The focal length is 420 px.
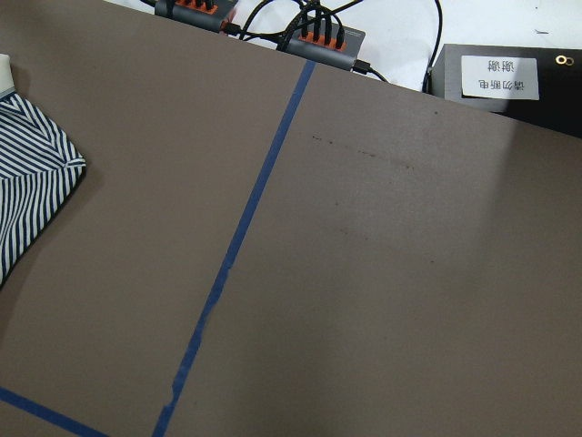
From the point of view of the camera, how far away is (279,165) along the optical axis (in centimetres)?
41.0

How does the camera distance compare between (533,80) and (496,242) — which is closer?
(496,242)

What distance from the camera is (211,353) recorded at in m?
0.37

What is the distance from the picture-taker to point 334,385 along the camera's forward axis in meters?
0.36

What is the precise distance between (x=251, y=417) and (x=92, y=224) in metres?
0.23

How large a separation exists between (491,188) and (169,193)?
30.6 cm

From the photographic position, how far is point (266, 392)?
0.36 m

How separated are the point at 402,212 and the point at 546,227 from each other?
0.426 feet

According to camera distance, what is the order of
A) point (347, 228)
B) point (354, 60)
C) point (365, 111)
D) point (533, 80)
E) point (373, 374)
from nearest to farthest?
point (373, 374)
point (347, 228)
point (365, 111)
point (533, 80)
point (354, 60)

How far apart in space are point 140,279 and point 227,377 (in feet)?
0.39

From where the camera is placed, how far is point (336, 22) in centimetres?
52.4

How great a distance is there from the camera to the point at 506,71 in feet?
1.50

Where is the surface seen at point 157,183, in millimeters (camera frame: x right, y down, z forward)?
(-132, -33, 413)

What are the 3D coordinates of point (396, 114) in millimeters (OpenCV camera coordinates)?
(103, -102, 416)

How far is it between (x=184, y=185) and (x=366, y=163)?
7.01 inches

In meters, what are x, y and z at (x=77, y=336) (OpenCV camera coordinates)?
(-0.195, 0.108, 0.382)

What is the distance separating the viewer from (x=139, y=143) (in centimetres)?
42.4

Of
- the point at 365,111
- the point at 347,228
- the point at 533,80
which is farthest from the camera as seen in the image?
the point at 533,80

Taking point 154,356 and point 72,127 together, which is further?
point 72,127

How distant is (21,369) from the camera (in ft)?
1.24

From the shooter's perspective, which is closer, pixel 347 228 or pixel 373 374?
pixel 373 374

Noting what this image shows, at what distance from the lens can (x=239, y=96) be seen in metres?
0.43

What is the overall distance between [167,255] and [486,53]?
0.40m
